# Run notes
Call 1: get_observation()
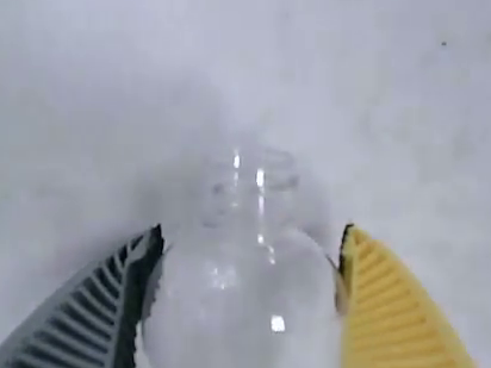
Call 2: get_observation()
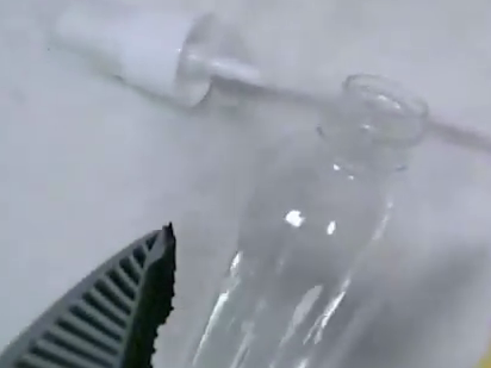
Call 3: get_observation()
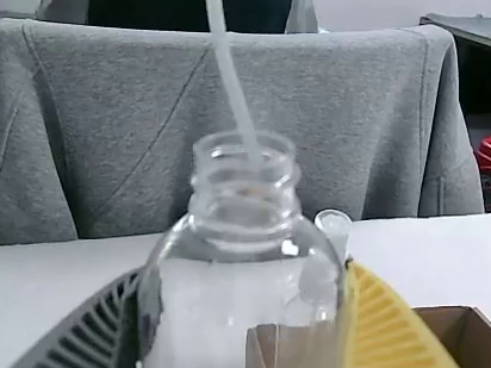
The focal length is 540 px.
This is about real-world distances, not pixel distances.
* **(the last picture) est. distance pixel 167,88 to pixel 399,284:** 26.5 cm
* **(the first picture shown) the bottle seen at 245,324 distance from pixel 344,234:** 3.5 cm
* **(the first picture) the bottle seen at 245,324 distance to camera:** 10.5 cm
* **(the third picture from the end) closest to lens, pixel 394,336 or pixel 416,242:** Pixel 394,336
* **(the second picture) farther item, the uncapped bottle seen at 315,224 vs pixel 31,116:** Pixel 31,116
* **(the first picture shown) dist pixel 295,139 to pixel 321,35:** 2.5 cm
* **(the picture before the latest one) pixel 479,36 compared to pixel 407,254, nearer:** Pixel 479,36
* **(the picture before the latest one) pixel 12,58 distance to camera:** 18.4 cm
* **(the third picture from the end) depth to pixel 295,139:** 13.0 cm
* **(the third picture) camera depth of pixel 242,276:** 11.0 cm
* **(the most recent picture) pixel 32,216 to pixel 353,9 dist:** 192.4 cm
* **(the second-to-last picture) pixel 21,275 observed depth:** 23.9 cm
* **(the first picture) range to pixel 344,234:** 12.6 cm
